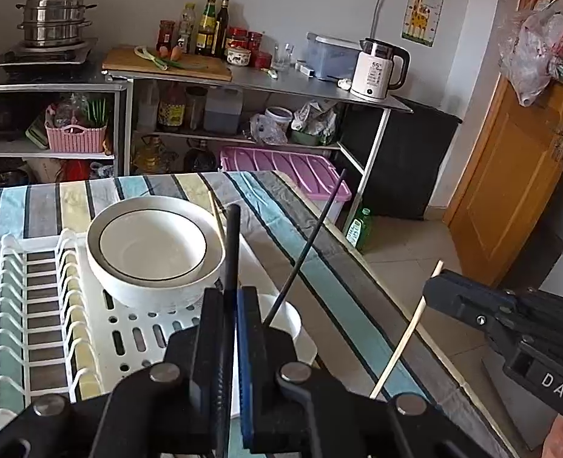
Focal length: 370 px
**Question:** Is it the case that the white bowl at (154,251) is closer to the camera than point (524,60)?
**Answer:** Yes

**Question:** Of the two, point (136,305) and point (461,28), which one is farther back? Reply in plain English.
**Answer:** Of point (136,305) and point (461,28), the more remote from the camera is point (461,28).

**Question:** Which one is more in the foreground, point (68,113) or point (148,119)? Reply in plain English.
**Answer:** Comparing how far point (68,113) and point (148,119) are from the camera, the nearer is point (68,113).

**Question:** I want to know how far point (425,102) is from the camera. Reply in plain English.
**Answer:** The camera depth at point (425,102) is 201.5 cm.

**Question:** How far does point (20,228) lie from the point of view of this shot? Reply in plain English.
**Answer:** The range from the camera to point (20,228) is 43.5 cm.

**Question:** Find the distance between the white bowl at (154,251) and point (136,305). Reply in plain English.
**Answer:** A string stretched from the white bowl at (154,251) to point (136,305) would measure 7.9 cm.

**Question:** Distance from point (425,102) to point (68,113)? Reply in plain English.
**Answer:** The distance of point (68,113) from point (425,102) is about 187.7 cm.

